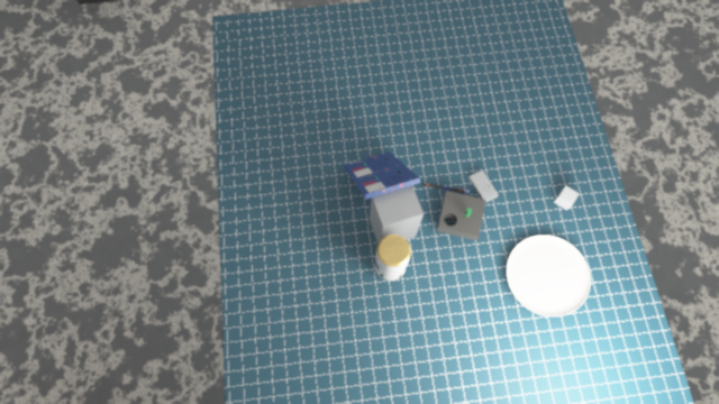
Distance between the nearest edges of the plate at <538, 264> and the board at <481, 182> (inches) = 4.6
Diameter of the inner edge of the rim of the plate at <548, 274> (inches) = 6.8
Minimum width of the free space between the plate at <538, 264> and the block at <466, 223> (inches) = 3.0
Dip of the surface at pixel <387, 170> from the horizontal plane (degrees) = 48
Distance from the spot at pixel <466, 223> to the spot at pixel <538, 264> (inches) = 6.9
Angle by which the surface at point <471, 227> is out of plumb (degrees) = 90
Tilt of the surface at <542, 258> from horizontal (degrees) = 0
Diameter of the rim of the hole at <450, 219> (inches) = 1.2
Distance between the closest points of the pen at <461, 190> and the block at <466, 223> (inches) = 0.5
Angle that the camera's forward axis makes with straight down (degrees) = 21
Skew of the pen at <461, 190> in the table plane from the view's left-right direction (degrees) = 10
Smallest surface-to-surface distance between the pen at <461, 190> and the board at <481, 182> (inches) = 0.6
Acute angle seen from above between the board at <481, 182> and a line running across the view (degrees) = 64
